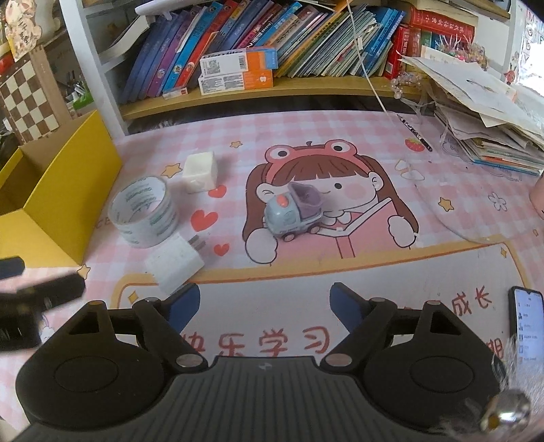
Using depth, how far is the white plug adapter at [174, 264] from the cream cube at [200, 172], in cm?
13.2 centimetres
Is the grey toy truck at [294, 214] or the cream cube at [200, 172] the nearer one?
the grey toy truck
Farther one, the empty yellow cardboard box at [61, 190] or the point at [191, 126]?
the point at [191, 126]
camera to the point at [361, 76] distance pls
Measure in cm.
47.3 centimetres
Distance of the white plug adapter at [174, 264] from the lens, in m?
0.231 metres
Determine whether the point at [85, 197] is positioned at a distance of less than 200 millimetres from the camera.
no
